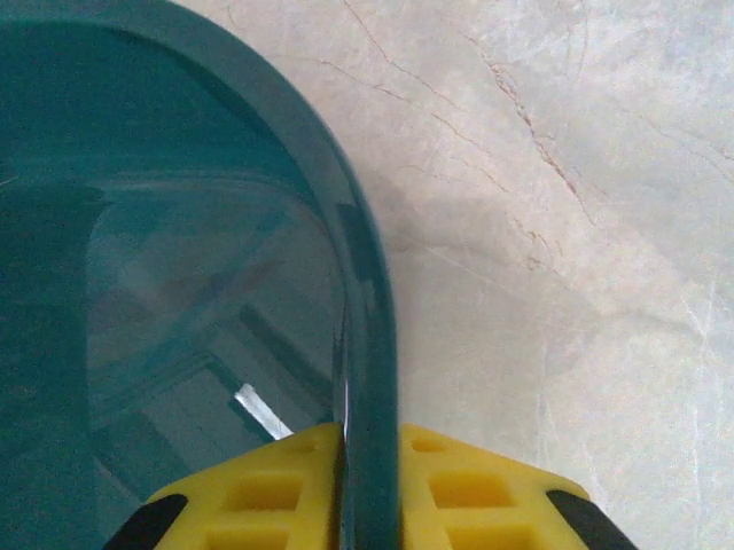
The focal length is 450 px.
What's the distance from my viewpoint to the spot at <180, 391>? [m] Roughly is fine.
It's roughly 0.13 metres from the lens.
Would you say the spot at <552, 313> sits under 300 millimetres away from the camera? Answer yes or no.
Yes.
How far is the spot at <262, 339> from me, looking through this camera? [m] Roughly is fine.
Roughly 0.13 metres.
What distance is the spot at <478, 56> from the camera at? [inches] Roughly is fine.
Approximately 5 inches.
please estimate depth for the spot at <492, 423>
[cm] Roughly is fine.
The camera is 12 centimetres from the spot at <492, 423>.
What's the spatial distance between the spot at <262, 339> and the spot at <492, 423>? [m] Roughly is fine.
~0.07 metres
